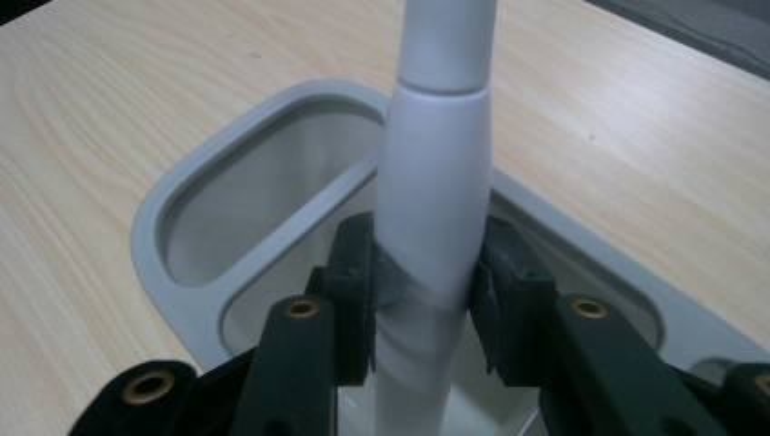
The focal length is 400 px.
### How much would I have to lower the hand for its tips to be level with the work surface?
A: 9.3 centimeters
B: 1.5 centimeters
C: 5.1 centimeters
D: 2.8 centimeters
A

